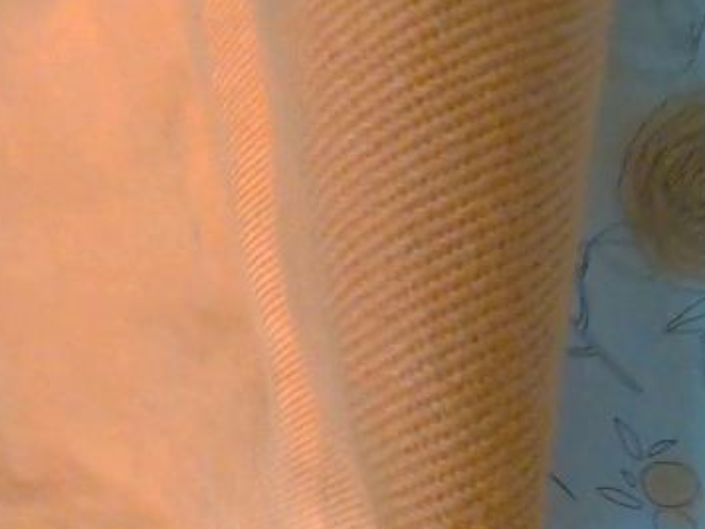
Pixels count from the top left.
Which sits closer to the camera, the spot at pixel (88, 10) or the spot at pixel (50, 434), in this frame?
The spot at pixel (88, 10)
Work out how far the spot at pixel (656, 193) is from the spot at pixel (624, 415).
5 centimeters
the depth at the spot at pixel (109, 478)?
30 centimeters
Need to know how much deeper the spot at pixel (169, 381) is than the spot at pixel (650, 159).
11 centimeters
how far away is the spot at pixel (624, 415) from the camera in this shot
17 centimeters
